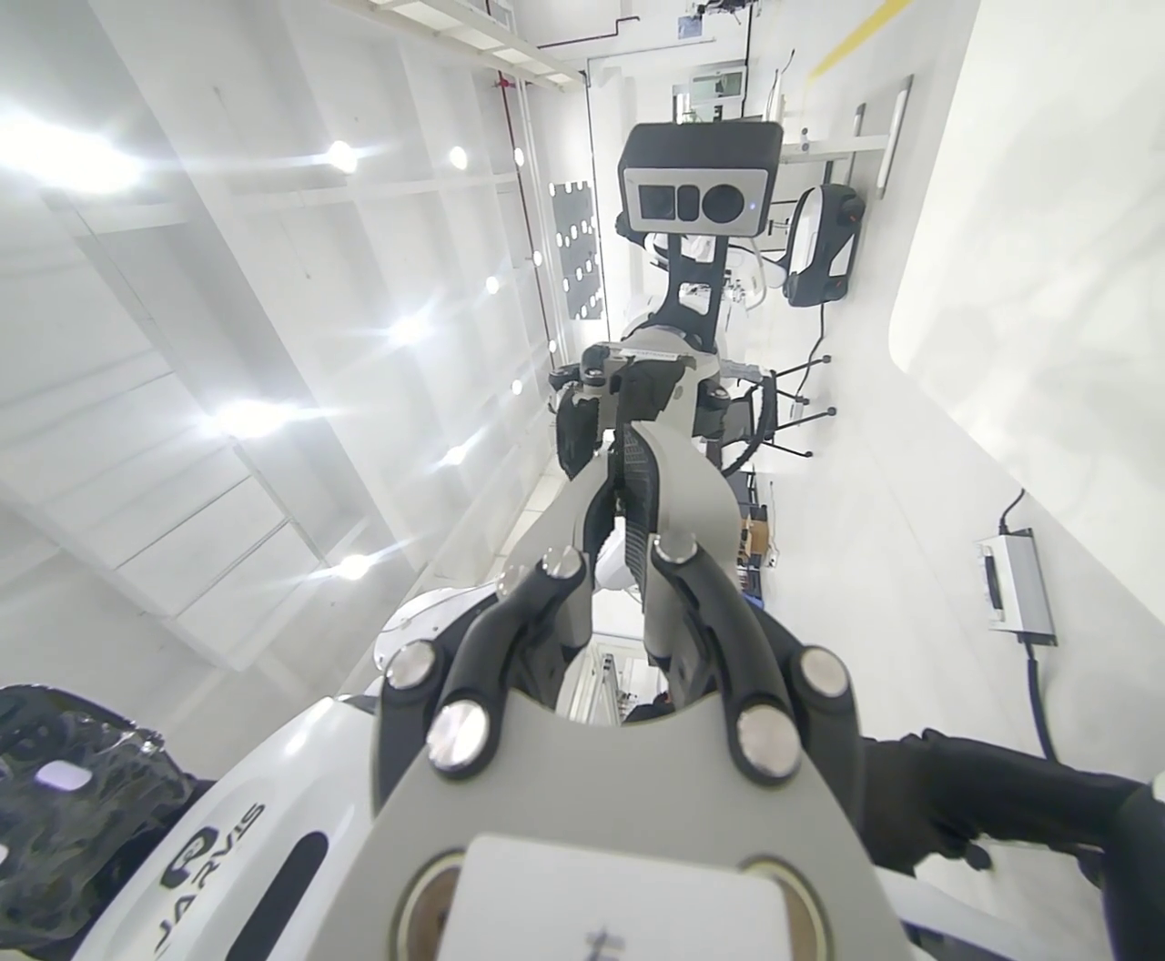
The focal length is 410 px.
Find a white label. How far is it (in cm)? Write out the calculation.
Position in the image: (528, 899)
Opposite edges: (455, 898), (783, 898)
Apparent size = 783 - 455 = 328 px
True size ≈ 3.6 cm
Distance = focal length × true size / apparent size = 410 × 3.6 / 328 = 4.5 cm
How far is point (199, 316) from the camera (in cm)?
321.4
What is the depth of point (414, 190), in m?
4.49
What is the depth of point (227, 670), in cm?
345.0
